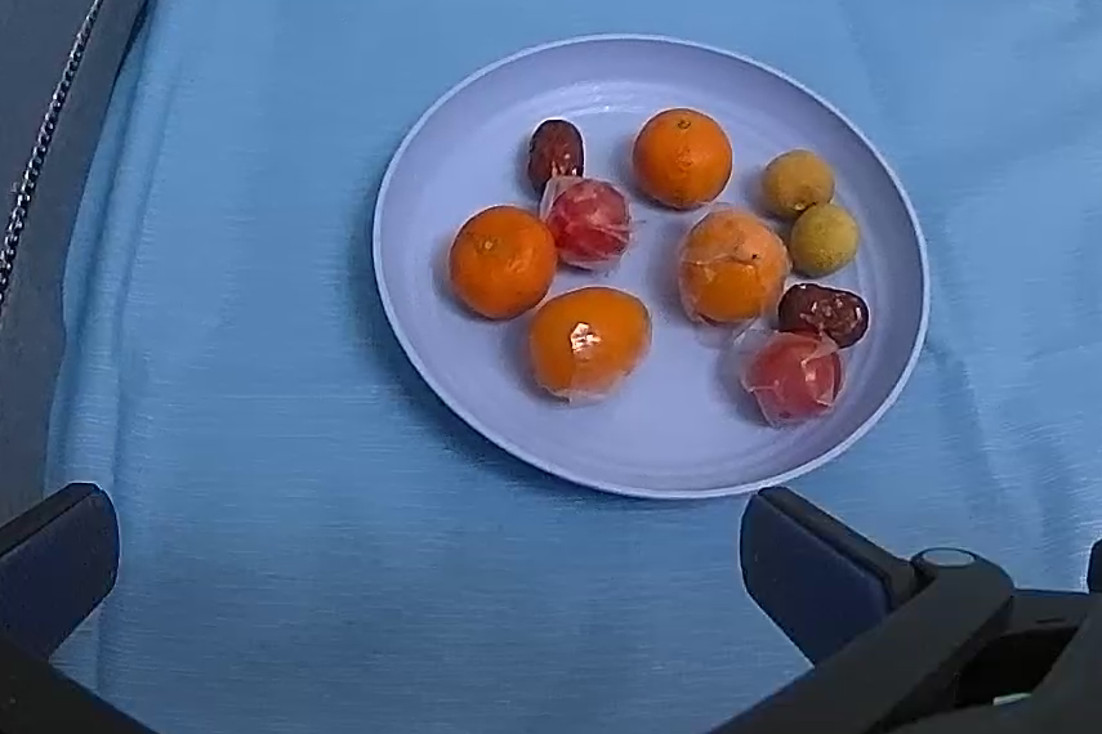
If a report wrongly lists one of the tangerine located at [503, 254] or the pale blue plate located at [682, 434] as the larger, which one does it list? The tangerine
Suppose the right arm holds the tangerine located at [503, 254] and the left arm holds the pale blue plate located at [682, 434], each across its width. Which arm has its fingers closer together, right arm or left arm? Right arm
